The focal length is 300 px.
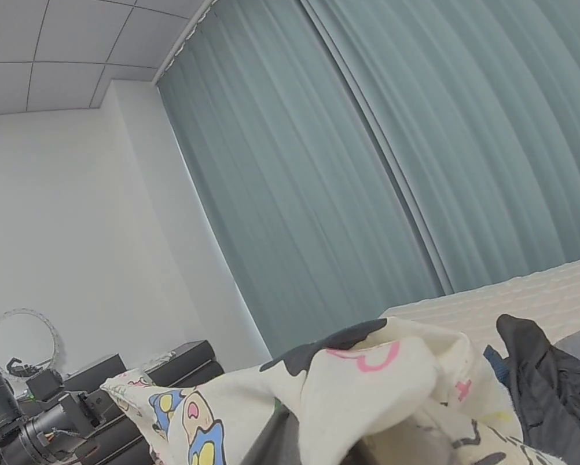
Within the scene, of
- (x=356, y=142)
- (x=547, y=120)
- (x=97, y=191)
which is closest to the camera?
(x=547, y=120)

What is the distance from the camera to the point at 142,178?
2.249 meters

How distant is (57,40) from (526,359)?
2.899 meters

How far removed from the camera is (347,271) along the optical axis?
1846mm

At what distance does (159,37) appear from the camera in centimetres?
213.6

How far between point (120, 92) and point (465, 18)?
2.636 metres

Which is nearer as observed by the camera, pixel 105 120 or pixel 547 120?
pixel 547 120

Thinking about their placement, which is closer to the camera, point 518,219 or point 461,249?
point 518,219

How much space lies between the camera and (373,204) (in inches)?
64.45

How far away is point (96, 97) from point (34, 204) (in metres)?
1.167

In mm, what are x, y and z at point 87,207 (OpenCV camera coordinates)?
(-1671, -220, 2205)

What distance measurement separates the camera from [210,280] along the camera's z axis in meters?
2.367

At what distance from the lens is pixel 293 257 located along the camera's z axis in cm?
208.5

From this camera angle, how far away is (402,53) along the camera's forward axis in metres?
1.334

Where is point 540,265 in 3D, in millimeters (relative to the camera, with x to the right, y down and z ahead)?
(1188, 144, 1153)

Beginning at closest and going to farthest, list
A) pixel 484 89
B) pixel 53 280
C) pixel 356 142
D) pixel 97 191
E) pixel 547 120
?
pixel 547 120
pixel 484 89
pixel 356 142
pixel 53 280
pixel 97 191

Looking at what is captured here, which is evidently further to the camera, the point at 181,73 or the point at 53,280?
the point at 181,73

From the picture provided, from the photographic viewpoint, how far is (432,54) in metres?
1.250

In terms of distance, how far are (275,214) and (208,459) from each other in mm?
2007

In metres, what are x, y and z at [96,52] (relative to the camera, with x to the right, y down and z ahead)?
(-1.540, -1.435, 1.936)

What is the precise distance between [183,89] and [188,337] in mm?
2089

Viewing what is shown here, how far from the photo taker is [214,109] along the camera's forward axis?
7.283 ft

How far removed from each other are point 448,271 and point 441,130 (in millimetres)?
713
